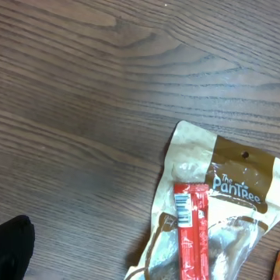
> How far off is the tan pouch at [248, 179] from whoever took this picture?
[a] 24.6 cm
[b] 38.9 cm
[a] 24.6 cm
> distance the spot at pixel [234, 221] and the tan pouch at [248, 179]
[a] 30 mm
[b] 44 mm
[b] 44 mm
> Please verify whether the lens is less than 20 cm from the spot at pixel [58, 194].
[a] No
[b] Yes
[a] No
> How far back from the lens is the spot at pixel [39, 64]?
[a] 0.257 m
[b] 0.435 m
[a] 0.257 m
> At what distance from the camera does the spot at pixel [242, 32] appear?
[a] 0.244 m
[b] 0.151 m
[a] 0.244 m
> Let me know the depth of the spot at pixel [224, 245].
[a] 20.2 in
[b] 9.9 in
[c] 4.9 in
[b] 9.9 in
